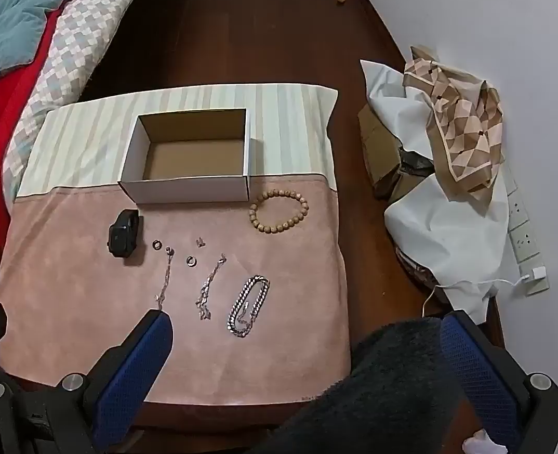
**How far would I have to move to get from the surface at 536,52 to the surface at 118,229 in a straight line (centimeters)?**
90.1 centimetres

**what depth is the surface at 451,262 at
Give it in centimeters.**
68.6 centimetres

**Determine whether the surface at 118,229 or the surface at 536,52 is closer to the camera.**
the surface at 118,229

